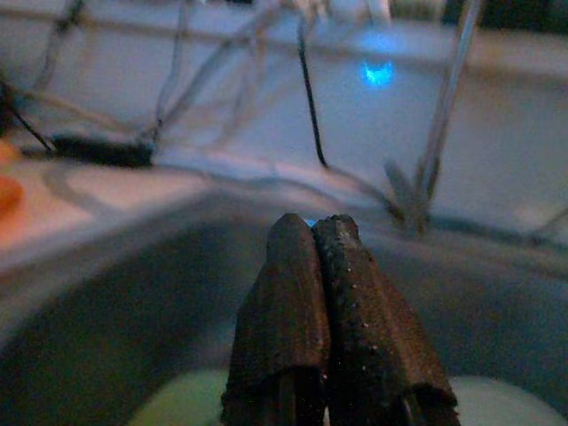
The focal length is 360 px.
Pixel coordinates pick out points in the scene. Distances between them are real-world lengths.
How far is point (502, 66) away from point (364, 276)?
1.397 feet

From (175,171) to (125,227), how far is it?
217 millimetres

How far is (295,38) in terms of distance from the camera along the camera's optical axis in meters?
0.448

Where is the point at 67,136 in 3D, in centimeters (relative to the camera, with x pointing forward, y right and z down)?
(54.5, -33.2, -11.1)

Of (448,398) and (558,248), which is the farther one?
(558,248)

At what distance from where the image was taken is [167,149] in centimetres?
57.0

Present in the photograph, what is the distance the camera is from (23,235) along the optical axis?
284mm

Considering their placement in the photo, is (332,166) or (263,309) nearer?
(263,309)

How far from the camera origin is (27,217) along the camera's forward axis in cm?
31.8

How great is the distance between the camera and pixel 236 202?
46.2cm

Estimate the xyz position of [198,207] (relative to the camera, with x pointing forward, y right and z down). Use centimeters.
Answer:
(42.6, -10.1, -0.1)

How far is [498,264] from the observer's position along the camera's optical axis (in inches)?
16.06

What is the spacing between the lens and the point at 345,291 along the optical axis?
2.57 inches

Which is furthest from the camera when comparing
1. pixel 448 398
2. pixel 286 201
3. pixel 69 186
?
pixel 286 201

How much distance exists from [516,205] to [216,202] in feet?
1.298

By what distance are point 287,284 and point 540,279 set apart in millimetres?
437

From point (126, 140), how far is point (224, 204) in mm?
235

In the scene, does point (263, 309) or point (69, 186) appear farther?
point (69, 186)

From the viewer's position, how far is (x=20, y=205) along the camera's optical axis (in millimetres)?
342

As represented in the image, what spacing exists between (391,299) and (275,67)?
46.4cm

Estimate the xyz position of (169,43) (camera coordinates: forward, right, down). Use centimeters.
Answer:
(50.8, -16.2, -23.5)

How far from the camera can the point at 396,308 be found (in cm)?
6.4

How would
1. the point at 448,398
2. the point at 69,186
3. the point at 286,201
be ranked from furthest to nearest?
the point at 286,201 > the point at 69,186 > the point at 448,398
